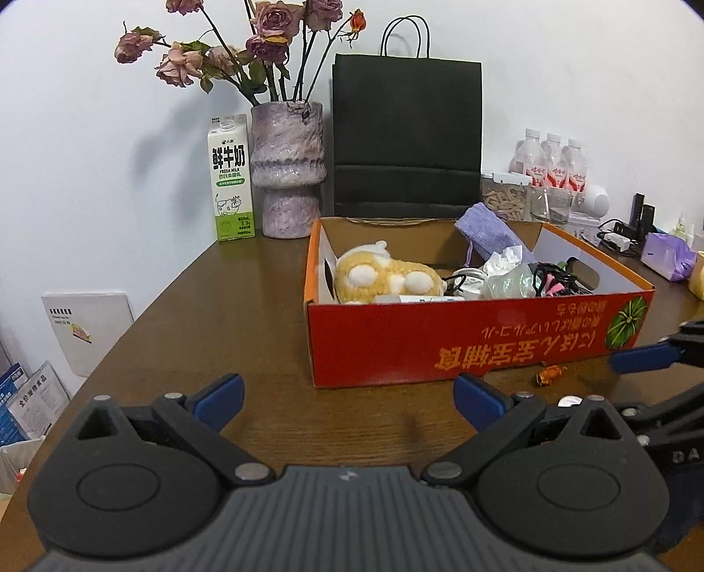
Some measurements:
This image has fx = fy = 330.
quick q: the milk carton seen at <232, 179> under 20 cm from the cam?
No
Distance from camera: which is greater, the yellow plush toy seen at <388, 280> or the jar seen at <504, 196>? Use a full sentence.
Checking the yellow plush toy seen at <388, 280> against the jar seen at <504, 196>, the farther from the camera turns out to be the jar.
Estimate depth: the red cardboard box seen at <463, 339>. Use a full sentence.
The depth of the red cardboard box seen at <463, 339> is 21.6 cm.
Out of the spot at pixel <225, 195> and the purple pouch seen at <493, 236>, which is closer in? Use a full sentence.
Comparing the spot at pixel <225, 195> and the purple pouch seen at <493, 236>, the smaller distance from the camera belongs to the purple pouch seen at <493, 236>.
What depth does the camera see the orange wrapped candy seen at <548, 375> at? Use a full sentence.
The estimated depth of the orange wrapped candy seen at <548, 375> from the camera is 21.6 cm.
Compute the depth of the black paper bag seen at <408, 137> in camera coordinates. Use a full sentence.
The distance between the lens and the black paper bag seen at <408, 137> is 49.9 cm.
